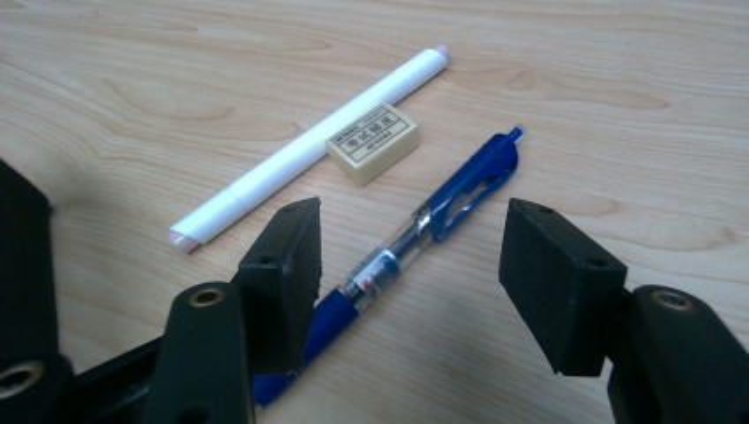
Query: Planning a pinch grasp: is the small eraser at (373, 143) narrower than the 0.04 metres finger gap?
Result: yep
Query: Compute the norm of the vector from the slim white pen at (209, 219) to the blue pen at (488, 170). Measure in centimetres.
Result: 10.5 centimetres or so.
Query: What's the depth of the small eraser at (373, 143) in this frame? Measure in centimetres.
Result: I'd estimate 15.1 centimetres.
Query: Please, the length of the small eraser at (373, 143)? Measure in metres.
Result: Best guess, 0.033 metres.
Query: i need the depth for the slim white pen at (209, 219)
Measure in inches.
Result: I'd say 5.7 inches.
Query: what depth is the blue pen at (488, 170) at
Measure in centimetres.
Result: About 13.9 centimetres.
